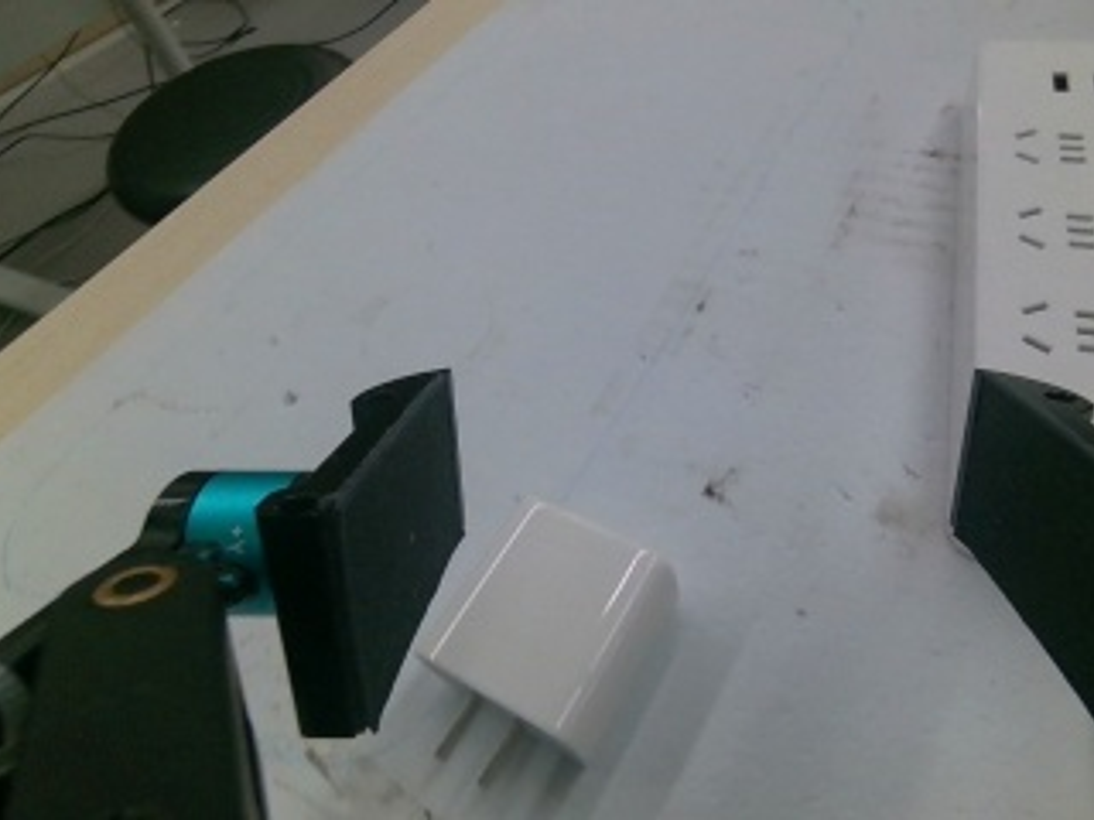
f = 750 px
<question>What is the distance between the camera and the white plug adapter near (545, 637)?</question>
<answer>17.4 cm.</answer>
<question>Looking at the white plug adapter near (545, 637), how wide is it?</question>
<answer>4.4 cm.</answer>
